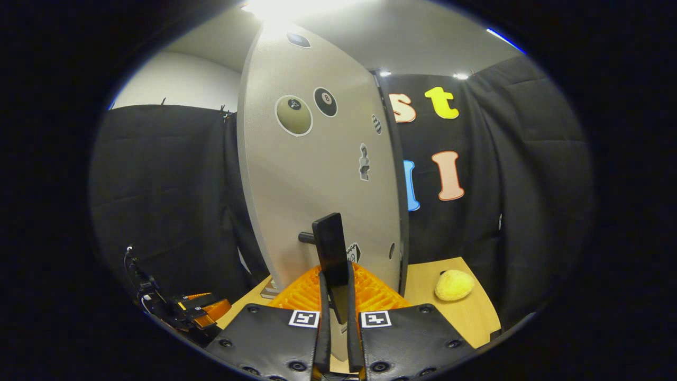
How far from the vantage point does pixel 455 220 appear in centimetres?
83.6

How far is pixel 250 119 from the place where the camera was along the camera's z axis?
0.304 ft

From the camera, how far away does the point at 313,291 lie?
89mm

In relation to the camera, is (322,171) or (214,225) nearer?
(322,171)

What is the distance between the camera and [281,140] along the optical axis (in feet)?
0.385

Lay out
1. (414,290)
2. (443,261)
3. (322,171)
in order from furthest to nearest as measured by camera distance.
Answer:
(443,261) → (414,290) → (322,171)

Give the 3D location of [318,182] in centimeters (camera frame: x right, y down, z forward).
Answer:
(-1.9, -1.2, 14.7)

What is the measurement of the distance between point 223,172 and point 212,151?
6.90 inches

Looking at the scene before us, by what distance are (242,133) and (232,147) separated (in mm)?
981

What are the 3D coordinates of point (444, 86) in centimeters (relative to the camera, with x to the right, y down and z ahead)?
(71.0, -83.4, 76.0)

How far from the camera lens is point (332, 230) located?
116mm

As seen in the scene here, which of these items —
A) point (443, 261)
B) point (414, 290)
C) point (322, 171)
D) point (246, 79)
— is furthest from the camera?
point (443, 261)

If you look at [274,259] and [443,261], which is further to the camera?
[443,261]

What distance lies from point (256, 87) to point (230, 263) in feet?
3.665

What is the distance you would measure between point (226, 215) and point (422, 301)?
110.3cm

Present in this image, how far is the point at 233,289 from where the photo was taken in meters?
0.803

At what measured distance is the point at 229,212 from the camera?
838 millimetres

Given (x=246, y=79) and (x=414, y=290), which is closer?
(x=246, y=79)

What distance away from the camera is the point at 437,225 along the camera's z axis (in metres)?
0.876

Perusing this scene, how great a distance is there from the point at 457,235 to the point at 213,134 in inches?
65.69

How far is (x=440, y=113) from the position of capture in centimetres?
80.4

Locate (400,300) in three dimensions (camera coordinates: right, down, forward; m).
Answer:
(0.035, 0.069, 0.075)

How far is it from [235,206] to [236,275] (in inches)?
20.22
